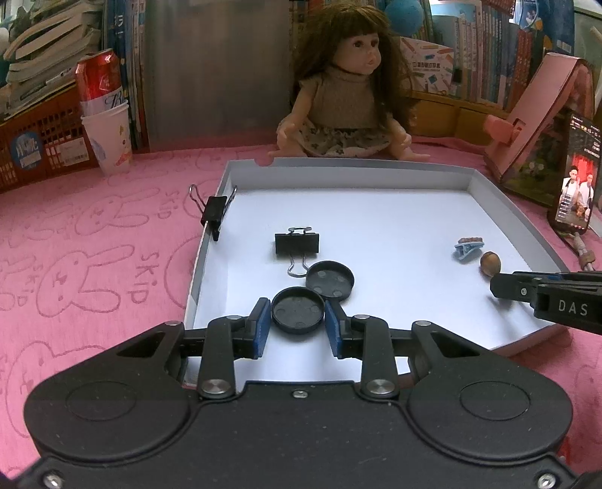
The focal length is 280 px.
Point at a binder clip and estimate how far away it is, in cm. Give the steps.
Position in the image: (293, 243)
Opposite edges: (275, 252), (318, 252)
Apparent size = 318 - 275 = 43 px
Actual size ≈ 3.3 cm
Distance from the camera = focal length × actual size / apparent size = 280 × 3.3 / 43 = 21.5 cm
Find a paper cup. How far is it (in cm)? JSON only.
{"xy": [107, 129], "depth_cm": 30.1}
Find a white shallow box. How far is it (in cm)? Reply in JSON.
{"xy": [391, 221], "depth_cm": 26.3}
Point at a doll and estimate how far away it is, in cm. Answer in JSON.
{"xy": [352, 109], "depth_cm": 35.2}
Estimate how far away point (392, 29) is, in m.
0.363
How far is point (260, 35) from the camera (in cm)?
34.4
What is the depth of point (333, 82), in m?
0.332
